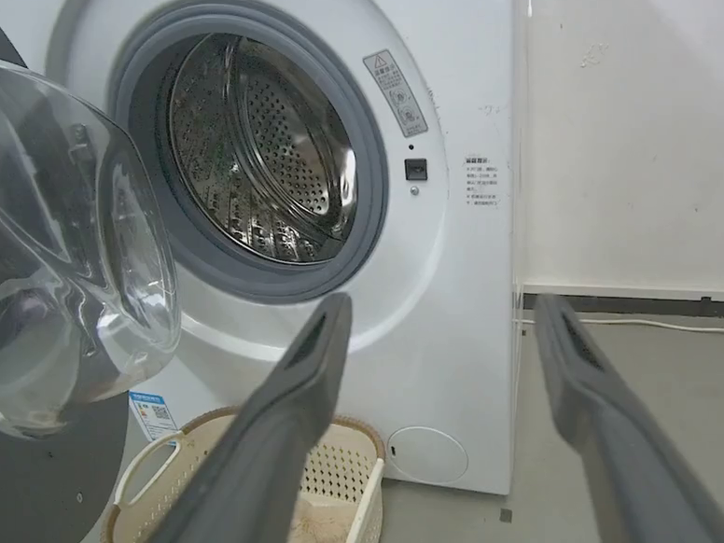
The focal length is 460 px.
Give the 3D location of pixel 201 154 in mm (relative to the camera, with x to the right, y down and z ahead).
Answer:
(-213, -157, 650)

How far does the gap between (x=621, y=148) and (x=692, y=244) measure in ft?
0.838

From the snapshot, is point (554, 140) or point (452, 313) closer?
point (452, 313)

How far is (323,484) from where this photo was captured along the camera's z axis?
26.59 inches

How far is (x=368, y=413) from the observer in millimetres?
613

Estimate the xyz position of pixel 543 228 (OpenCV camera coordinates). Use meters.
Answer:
(0.391, -0.095, 0.946)

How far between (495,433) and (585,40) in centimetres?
70.1

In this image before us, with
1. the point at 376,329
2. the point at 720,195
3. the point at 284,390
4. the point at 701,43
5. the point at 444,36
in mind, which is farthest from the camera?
the point at 720,195

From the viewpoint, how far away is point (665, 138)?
0.791 metres

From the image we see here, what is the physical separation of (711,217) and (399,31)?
0.792 m

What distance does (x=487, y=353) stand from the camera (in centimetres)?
50.5

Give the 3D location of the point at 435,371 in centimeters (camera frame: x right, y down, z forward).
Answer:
(8.8, 12.1, 54.2)

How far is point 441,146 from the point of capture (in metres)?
0.436

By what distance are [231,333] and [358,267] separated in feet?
0.741

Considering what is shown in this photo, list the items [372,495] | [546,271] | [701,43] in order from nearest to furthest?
1. [372,495]
2. [701,43]
3. [546,271]

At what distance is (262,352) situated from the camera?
2.093 ft

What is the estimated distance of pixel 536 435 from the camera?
722mm

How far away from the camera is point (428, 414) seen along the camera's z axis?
0.579 m

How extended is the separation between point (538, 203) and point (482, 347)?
53.8 cm

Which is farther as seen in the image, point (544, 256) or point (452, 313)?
point (544, 256)

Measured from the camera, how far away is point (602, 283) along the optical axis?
0.949m

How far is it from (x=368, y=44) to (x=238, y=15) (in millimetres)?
133

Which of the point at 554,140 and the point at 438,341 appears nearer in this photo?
the point at 438,341
